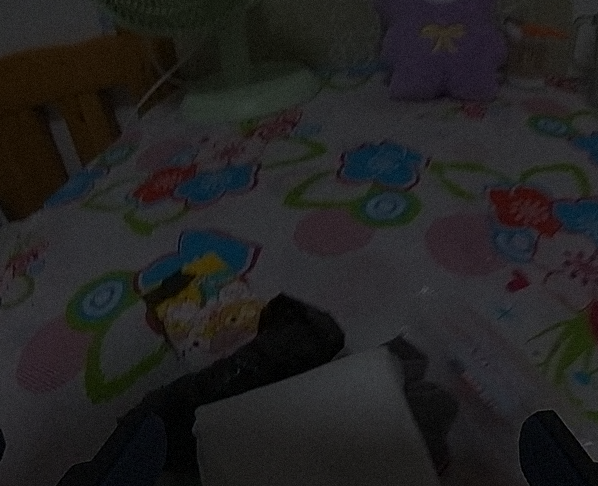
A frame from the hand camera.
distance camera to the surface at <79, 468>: 8 cm.
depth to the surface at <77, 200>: 41 cm.
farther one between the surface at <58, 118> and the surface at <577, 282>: The surface at <58, 118>.
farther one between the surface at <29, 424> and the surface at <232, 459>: The surface at <29, 424>.
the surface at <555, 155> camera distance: 35 cm.
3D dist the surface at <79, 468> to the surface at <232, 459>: 6 cm.
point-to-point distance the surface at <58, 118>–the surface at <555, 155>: 78 cm.
